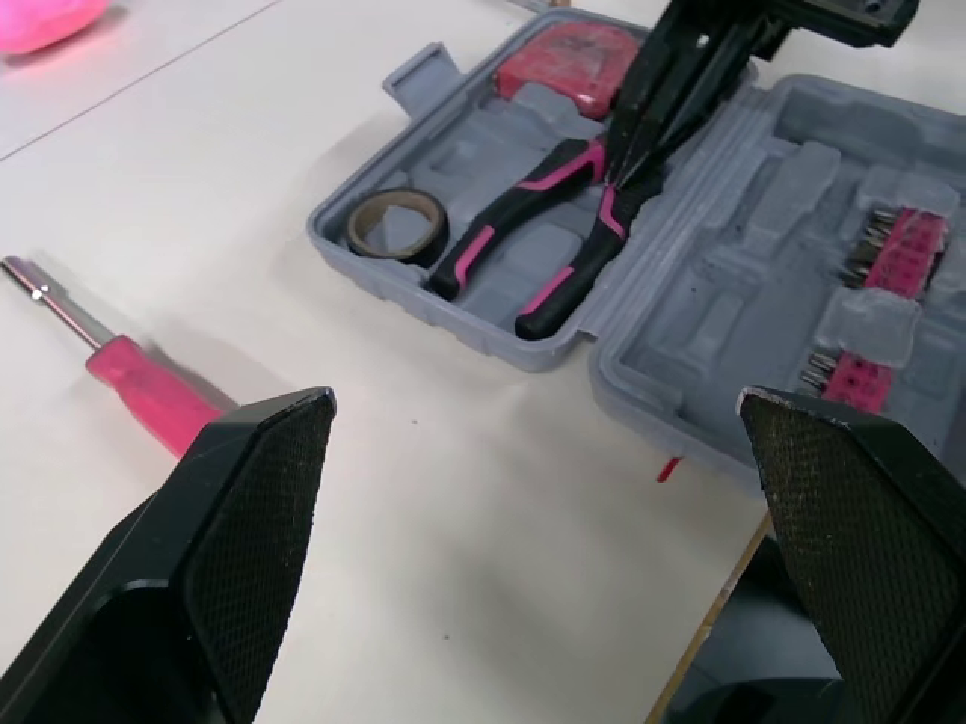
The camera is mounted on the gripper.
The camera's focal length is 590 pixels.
the tape roll observed depth: 24.9 cm
deeper of the grey tool case and the pink bit strip @ x=595, y=157: the pink bit strip
the tape roll grasp width: 4.2 cm
